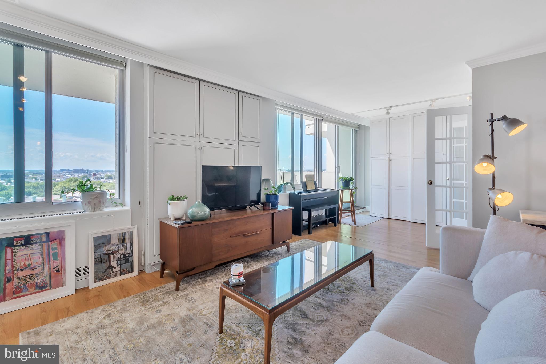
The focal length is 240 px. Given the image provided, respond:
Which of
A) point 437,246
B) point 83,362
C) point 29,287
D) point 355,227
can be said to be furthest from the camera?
point 355,227

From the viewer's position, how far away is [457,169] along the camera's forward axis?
3596mm

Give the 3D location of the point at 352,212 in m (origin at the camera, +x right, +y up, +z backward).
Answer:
(1.75, -0.67, -5.25)

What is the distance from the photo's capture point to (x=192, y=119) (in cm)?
313

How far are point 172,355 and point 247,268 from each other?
1.43 m

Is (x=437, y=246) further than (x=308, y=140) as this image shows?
No

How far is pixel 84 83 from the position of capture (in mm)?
2600

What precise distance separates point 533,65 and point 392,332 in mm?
3434

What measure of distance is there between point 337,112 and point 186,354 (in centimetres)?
538

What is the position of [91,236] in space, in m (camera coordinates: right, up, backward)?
(-1.87, -0.56, -2.45)

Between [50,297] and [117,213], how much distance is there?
35.5 inches

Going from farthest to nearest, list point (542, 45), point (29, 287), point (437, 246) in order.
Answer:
point (437, 246) → point (542, 45) → point (29, 287)

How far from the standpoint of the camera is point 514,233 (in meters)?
1.42

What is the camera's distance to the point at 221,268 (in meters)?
2.92

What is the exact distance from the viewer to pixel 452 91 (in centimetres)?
413

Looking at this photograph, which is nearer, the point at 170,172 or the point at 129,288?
the point at 129,288

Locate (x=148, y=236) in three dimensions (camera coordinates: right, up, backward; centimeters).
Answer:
(-148, -65, -283)

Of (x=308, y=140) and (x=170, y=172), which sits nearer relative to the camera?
(x=170, y=172)

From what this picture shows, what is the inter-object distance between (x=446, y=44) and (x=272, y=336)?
328 cm

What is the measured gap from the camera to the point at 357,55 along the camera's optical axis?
2791 millimetres

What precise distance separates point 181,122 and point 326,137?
3.82 metres

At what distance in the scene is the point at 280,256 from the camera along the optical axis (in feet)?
11.0

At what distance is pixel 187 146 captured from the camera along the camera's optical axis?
3.10m
